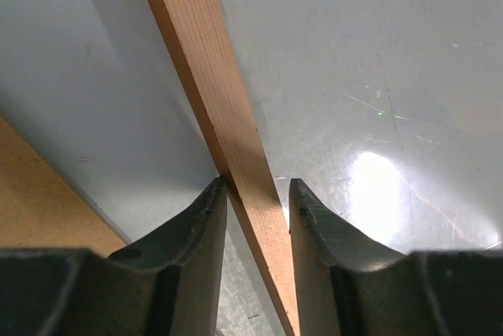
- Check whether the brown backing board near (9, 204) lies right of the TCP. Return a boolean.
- False
